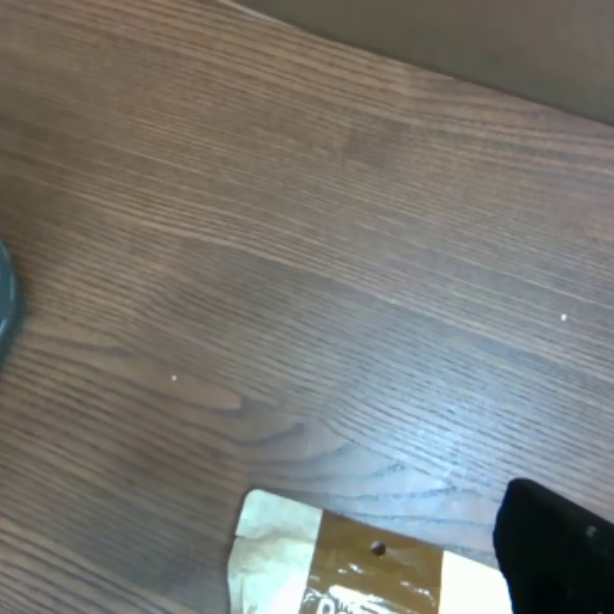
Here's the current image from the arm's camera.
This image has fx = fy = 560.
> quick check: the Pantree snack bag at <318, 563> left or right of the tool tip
From what I can see, right.
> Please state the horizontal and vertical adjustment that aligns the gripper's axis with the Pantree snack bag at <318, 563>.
Shift 49mm to the right and 179mm down.
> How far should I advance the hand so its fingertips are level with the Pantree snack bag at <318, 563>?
Close to 134mm.
